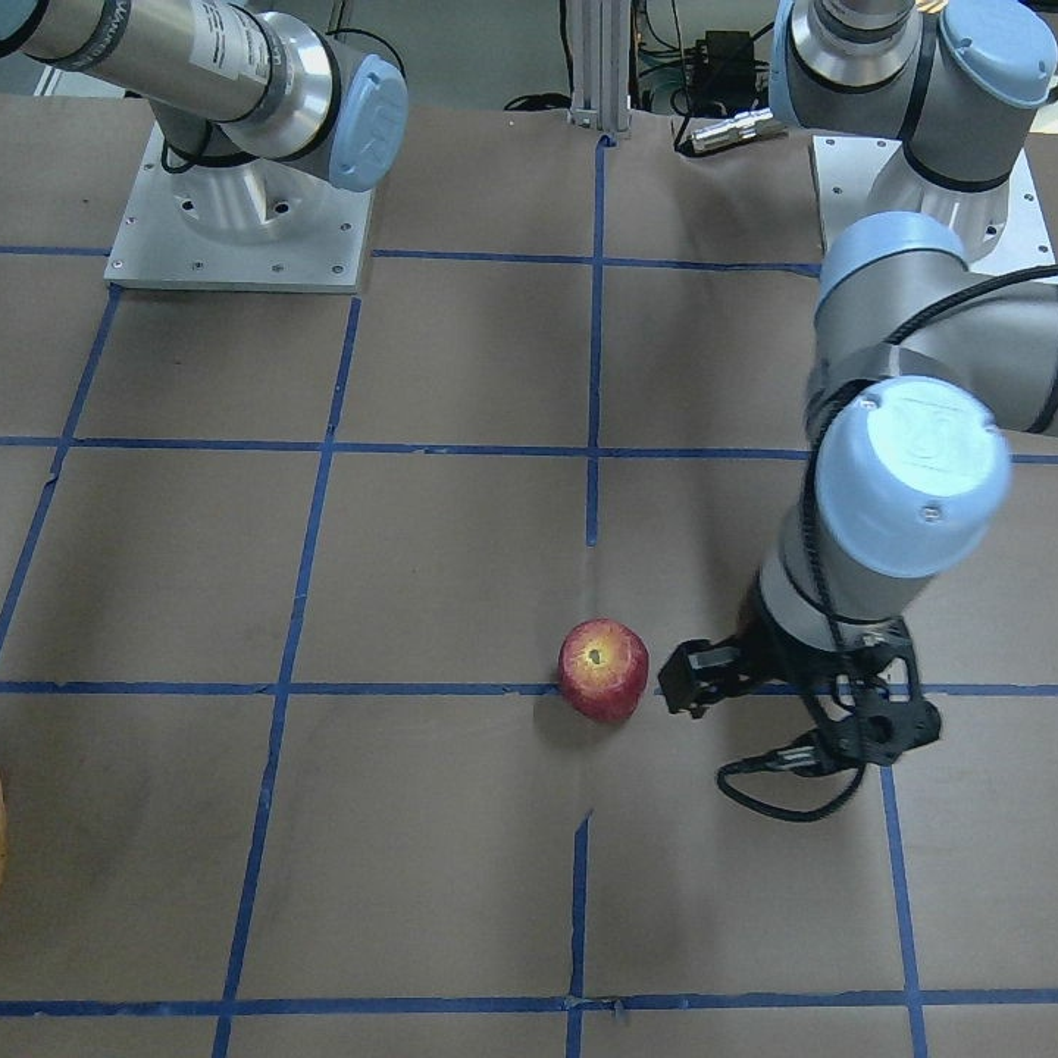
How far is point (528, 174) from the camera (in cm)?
115.6
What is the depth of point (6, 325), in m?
1.023
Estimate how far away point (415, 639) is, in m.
0.869
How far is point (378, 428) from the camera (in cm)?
97.9
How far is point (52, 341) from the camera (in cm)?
100.8
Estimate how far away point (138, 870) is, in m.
0.768
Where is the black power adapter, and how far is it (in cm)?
(723, 62), 221.9 cm
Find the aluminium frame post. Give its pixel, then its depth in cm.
(600, 30), 108.8 cm
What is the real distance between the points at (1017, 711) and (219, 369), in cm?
80.6
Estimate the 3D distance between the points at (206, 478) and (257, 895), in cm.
38.4
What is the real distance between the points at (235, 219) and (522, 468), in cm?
40.5
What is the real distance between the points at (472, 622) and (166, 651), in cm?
25.4
